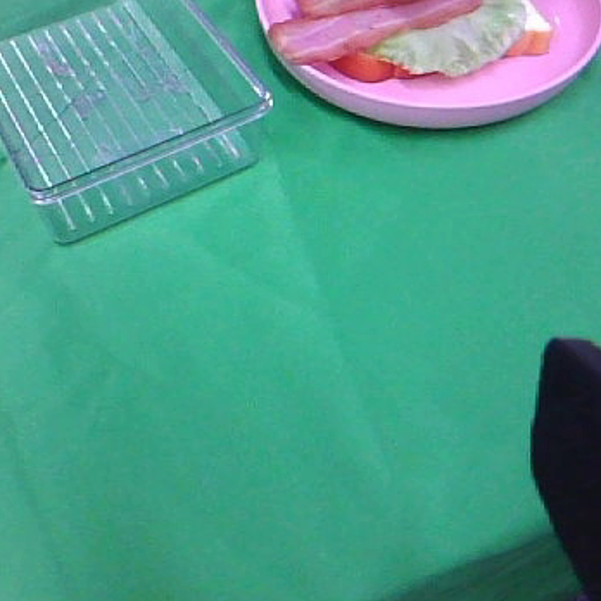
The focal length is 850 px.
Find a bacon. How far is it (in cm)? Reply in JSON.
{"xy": [304, 40], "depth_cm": 49.3}
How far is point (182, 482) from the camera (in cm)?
35.8
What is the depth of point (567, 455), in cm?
11.1
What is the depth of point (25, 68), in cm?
52.7
